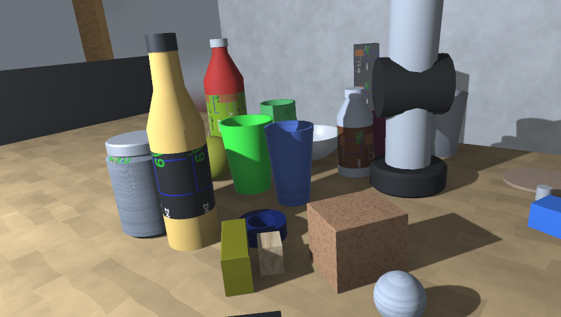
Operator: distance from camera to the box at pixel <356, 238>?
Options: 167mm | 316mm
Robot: 316mm
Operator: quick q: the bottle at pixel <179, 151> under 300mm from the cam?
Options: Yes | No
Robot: No
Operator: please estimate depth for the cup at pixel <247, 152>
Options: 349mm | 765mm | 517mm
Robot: 517mm
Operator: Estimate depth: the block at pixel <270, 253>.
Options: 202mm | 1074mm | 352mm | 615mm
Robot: 352mm
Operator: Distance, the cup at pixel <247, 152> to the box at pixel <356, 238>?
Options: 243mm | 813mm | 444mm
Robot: 243mm
